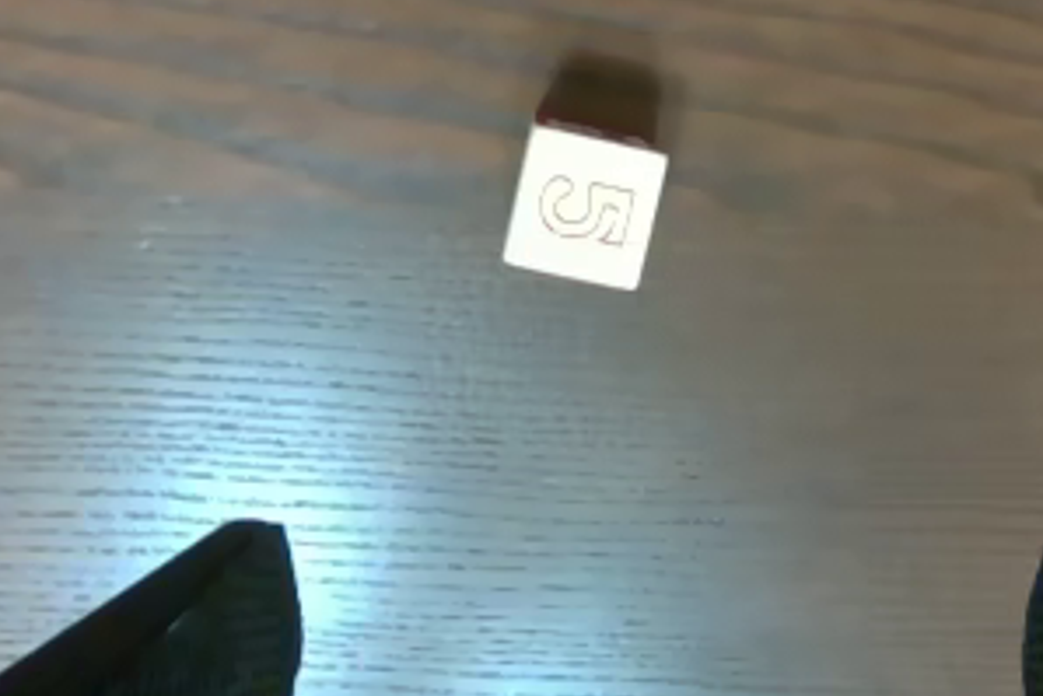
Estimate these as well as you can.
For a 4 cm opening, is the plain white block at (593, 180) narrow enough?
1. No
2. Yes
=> 2
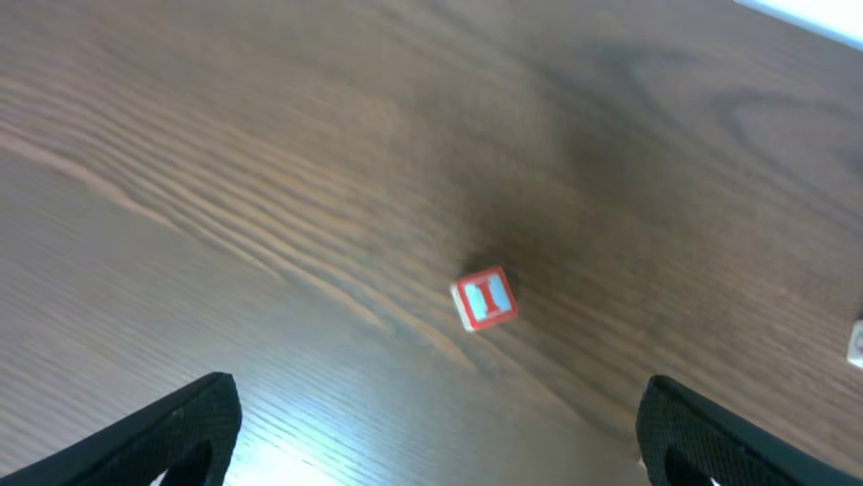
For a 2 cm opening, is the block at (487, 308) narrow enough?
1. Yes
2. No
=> 2
